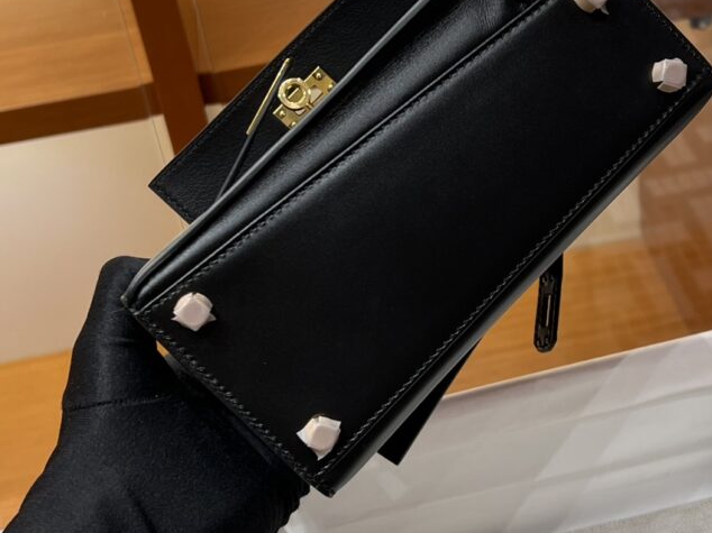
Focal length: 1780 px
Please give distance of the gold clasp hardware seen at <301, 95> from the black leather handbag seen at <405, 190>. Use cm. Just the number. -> 8.4
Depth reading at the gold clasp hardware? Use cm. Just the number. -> 66.5
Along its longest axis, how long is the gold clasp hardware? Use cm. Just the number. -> 2.5
